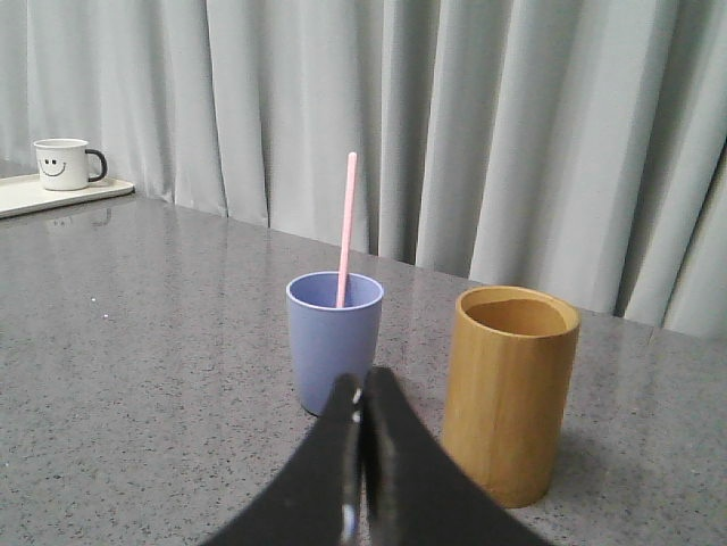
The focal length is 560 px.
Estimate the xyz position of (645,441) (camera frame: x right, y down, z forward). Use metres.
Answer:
(0.230, 0.146, 0.454)

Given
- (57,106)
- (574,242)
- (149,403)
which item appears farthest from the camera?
(57,106)

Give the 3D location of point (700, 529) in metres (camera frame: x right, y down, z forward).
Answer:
(0.223, 0.176, 0.368)

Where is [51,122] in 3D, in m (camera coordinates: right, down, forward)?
(-0.654, -0.292, 1.198)

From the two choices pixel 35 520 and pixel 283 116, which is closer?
pixel 35 520

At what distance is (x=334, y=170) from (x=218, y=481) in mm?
540

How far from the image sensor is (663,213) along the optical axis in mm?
630

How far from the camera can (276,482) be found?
0.07 m

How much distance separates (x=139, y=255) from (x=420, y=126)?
0.44 metres

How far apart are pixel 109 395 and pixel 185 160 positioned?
61.0 centimetres

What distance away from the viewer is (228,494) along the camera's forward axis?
0.38 m

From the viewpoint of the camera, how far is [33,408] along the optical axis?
1.488 feet

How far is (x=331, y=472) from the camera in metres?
0.08

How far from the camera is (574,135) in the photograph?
0.68 m

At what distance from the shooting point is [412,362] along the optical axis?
55.4 cm

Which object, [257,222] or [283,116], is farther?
[257,222]

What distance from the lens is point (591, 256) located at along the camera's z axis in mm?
682

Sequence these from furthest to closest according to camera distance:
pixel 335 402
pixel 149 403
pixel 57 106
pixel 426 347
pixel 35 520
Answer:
pixel 57 106 → pixel 426 347 → pixel 149 403 → pixel 35 520 → pixel 335 402

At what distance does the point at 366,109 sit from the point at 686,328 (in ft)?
1.63

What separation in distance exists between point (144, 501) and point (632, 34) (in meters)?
0.63

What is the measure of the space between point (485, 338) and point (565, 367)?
2.18 inches

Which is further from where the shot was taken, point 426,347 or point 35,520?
point 426,347

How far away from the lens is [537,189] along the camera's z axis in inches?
28.70
